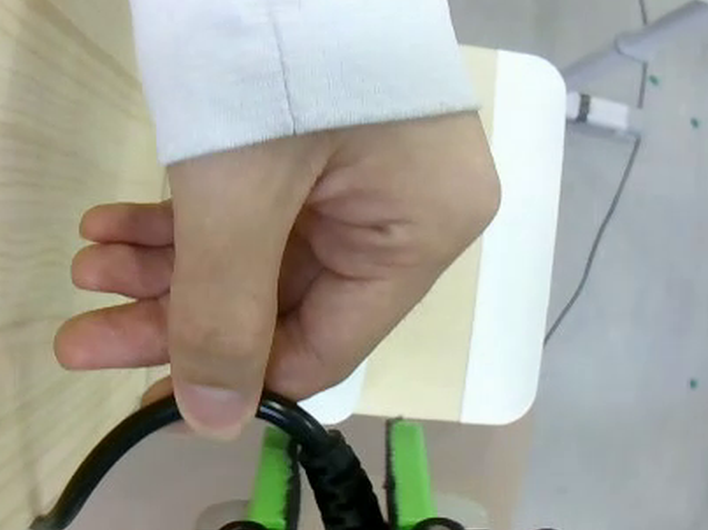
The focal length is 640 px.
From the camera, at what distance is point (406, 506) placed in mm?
112

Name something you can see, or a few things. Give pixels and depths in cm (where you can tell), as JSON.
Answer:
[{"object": "cable", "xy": [350, 525]}, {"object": "white sleeve", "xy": [292, 0], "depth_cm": 11.1}]

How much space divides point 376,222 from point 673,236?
4.665 feet

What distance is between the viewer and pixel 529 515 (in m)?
1.359

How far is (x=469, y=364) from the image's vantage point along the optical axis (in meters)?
0.333

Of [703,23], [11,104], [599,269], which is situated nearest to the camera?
[11,104]

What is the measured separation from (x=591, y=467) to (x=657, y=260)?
0.501 metres

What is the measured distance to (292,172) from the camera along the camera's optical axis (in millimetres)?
119

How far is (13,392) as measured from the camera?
0.503ft

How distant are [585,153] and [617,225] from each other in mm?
174

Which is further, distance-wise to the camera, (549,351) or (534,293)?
(549,351)

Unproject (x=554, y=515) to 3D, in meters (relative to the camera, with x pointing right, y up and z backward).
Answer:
(0.474, -0.579, -1.363)

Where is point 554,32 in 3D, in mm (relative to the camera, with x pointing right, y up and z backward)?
(445, 517, -1305)

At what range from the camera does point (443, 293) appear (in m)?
0.331

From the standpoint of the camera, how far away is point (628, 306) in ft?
4.423

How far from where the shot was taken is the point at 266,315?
0.408 feet

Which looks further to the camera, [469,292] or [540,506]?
[540,506]

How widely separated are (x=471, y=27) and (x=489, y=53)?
105.5 cm
